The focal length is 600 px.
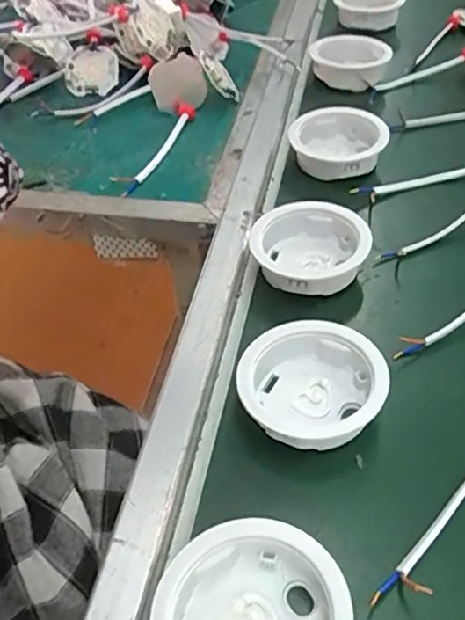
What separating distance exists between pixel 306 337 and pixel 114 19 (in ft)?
1.320

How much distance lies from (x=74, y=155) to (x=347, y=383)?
0.321 m

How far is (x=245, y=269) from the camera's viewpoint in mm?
380

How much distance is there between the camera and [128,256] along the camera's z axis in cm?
49.6

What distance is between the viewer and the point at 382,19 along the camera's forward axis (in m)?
0.634

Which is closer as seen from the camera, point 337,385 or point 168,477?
point 168,477

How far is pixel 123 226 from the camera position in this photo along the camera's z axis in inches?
17.69

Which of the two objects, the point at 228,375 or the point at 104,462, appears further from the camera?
the point at 104,462

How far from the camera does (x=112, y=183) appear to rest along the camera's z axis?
47.4cm

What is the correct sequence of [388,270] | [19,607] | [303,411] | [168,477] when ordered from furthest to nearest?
1. [388,270]
2. [19,607]
3. [303,411]
4. [168,477]

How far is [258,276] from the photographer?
14.65 inches

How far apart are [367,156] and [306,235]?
8.4 cm

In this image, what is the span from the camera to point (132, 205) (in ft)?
1.493

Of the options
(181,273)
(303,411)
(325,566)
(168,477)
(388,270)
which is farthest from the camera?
(181,273)

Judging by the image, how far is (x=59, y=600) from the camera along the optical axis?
34.3 cm

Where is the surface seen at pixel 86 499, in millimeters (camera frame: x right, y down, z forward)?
(-96, 126, 395)

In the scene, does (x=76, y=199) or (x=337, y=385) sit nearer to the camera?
(x=337, y=385)

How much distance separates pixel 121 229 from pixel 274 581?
29.0 centimetres

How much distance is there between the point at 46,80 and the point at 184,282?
246mm

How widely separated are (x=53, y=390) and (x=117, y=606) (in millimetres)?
218

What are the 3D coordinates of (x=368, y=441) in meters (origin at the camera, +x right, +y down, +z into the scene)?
(0.067, 0.064, 0.286)

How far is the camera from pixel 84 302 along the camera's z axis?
4.929 feet

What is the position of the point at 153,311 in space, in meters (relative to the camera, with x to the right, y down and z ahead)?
(-0.192, 0.006, 1.481)
